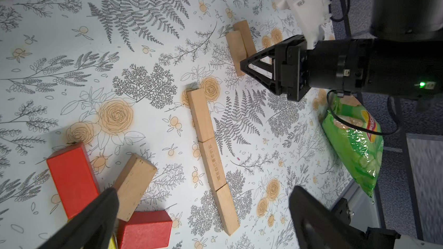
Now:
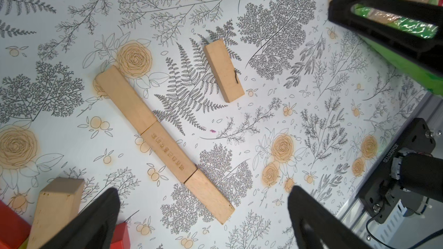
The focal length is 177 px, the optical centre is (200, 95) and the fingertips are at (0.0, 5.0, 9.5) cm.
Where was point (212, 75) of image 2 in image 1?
[248, 119]
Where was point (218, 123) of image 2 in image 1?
[242, 154]
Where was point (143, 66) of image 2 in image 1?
[213, 95]
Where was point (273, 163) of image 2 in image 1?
[265, 198]
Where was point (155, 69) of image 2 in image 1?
[219, 101]
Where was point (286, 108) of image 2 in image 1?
[280, 160]
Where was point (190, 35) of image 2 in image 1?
[243, 88]
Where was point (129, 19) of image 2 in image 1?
[215, 63]
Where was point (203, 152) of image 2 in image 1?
[228, 172]
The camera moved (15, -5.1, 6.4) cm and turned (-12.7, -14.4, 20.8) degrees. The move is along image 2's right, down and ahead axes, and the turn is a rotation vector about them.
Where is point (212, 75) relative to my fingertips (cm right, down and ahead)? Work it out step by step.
Match in image 1: (248, 119)
Lens distortion: small
Corrected for the turn = (248, 119) rotated by (12.7, 14.4, -20.8) degrees = (299, 51)
Disparity in x = 299 - 212 = 87 px
Pixels from centre = 299 - 200 = 99 px
Depth = (focal length · move right - pixels from centre · move ahead) / disparity = (177 · 15 - 99 · 6.4) / 87 = (2655 - 633.6) / 87 = 2021.4 / 87 = 23.2 cm
Right of the camera ≈ 1.5 cm
Down from the camera ≈ -2.5 cm
From the fingertips = (right, down, depth) - fingertips = (1.5, -2.5, 23.2) - (0.0, 5.0, 9.5) = (1.5, -7.5, 13.7) cm
Between the fingers? no
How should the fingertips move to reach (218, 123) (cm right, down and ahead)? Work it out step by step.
Match in image 1: (242, 154)
Lens distortion: small
Corrected for the turn = (242, 154) rotated by (12.7, 14.4, -20.8) degrees = (303, 89)
Disparity in x = 303 - 218 = 85 px
Pixels from centre = 303 - 200 = 103 px
Depth = (focal length · move right - pixels from centre · move ahead) / disparity = (177 · 15 - 103 · 6.4) / 85 = (2655 - 659.2) / 85 = 1995.8 / 85 = 23.5 cm
Right of the camera ≈ 2.3 cm
Down from the camera ≈ 3.5 cm
From the fingertips = (right, down, depth) - fingertips = (2.3, 3.5, 23.5) - (0.0, 5.0, 9.5) = (2.3, -1.5, 14.0) cm
Between the fingers? no
